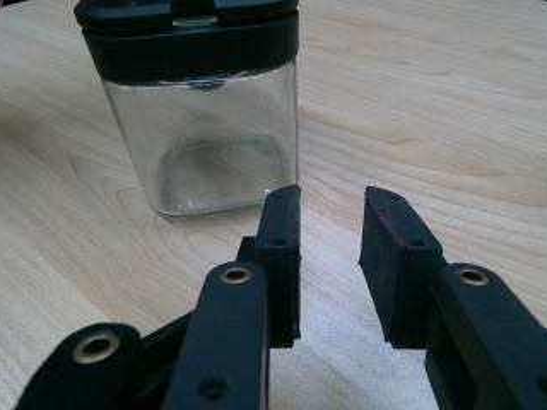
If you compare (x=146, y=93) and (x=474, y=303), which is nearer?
(x=474, y=303)

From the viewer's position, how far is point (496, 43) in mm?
309

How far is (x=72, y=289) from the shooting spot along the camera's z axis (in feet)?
0.501

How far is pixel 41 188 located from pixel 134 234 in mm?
67

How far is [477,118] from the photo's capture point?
0.227 meters

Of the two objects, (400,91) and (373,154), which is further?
(400,91)

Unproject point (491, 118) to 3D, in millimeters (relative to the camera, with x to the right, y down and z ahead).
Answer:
(139, -55, 226)

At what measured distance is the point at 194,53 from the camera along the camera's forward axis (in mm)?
119

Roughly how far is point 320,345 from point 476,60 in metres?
0.273

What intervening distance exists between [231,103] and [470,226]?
0.120 m

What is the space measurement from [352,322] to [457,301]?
0.258 ft

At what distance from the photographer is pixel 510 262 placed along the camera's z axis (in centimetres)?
14.8

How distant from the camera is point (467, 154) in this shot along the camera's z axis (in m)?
0.201

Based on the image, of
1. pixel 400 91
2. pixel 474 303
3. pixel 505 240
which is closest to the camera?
pixel 474 303

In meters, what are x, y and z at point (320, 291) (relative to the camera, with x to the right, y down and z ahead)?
(0.019, 0.034, 0.145)

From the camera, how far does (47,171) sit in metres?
0.209

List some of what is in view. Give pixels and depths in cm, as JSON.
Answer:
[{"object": "jar", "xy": [197, 110], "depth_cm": 13.5}]

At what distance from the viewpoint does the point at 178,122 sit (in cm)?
13.7
